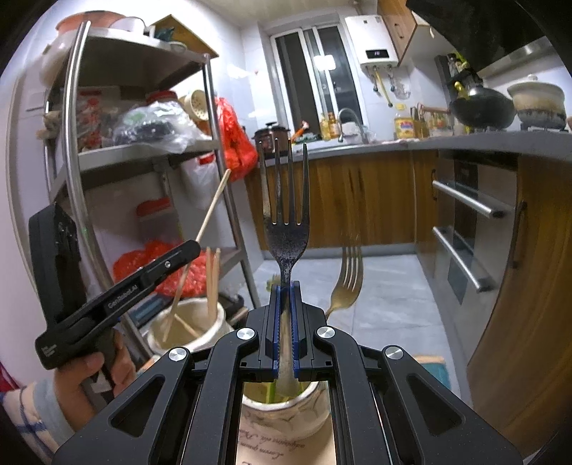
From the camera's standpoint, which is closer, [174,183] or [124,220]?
[124,220]

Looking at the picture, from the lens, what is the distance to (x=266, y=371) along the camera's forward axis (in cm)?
6.8

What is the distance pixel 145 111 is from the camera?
0.403m

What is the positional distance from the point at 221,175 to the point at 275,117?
1297 mm

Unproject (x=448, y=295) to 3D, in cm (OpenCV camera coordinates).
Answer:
(69.0, 25.3, 73.2)

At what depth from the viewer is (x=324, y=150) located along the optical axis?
1354 mm

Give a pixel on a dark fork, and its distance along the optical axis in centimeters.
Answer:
(285, 229), 12.6 centimeters

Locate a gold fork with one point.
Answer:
(346, 283)

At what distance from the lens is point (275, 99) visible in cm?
174.6

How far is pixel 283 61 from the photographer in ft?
5.662

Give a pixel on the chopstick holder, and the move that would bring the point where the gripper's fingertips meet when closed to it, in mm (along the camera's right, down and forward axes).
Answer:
(186, 331), offset (-106, 63, 70)

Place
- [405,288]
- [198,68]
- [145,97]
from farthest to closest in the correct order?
[405,288], [145,97], [198,68]

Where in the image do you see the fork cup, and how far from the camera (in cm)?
(286, 411), 12.4 cm

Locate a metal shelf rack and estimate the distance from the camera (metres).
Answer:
[150,150], 0.445 metres

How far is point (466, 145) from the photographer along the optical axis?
43.1 centimetres

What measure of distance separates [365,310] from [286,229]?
3.490ft

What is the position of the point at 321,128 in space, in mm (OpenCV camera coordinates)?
(323, -990, 1836)

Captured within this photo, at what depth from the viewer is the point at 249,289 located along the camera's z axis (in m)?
0.918

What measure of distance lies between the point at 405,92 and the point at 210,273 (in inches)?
81.44

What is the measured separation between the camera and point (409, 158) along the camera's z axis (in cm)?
119.3

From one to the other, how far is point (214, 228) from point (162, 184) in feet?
1.453

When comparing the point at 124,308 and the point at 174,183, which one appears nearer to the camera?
the point at 124,308
